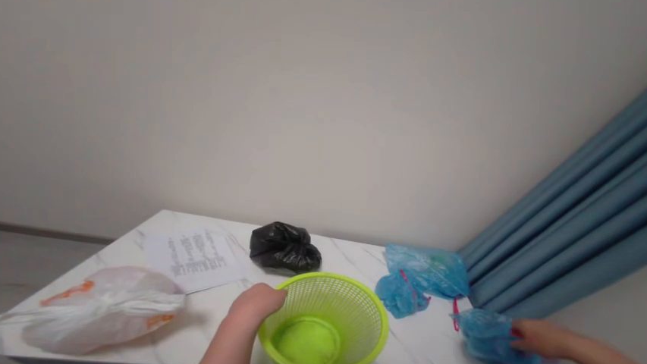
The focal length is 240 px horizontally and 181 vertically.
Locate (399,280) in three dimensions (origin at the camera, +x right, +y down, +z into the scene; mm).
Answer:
(241, 411, 672)

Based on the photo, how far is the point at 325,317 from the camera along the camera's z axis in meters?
0.571

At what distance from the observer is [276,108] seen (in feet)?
6.774

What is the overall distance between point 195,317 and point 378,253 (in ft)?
2.152

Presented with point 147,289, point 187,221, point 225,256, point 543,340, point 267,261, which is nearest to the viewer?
point 543,340

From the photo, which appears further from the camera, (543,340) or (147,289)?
(147,289)

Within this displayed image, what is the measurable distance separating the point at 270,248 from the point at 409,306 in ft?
1.582

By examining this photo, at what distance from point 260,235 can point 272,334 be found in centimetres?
34.5

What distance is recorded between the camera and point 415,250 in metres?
0.818

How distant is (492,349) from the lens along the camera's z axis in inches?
17.46

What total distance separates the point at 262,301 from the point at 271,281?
0.427 meters

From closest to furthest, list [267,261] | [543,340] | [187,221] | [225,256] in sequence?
[543,340] < [267,261] < [225,256] < [187,221]

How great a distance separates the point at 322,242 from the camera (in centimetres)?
96.4

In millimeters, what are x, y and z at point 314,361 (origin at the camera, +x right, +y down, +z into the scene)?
(-29, 566, 473)

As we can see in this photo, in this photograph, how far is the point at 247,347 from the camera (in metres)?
0.268

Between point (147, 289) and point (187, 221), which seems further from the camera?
point (187, 221)

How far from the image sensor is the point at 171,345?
1.583 ft

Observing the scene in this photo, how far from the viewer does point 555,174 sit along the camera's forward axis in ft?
2.232

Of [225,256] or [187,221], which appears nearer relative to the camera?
[225,256]

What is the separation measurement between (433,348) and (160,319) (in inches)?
26.99

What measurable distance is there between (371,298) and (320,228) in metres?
1.184

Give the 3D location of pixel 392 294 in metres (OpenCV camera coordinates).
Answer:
(0.211, 0.457, 0.645)

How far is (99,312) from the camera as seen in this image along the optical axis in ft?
1.215
